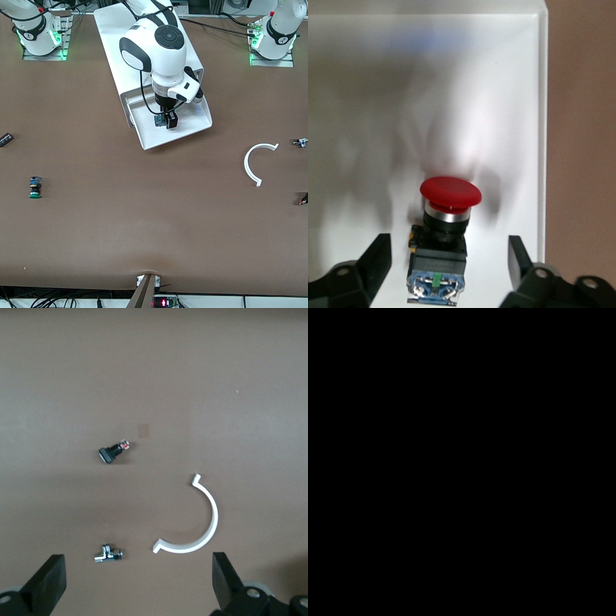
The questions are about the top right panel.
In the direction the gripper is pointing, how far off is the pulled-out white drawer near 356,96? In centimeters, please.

Approximately 0.9 centimeters.

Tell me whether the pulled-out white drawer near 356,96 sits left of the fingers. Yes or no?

yes

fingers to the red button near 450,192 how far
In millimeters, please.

It's 40 millimeters.

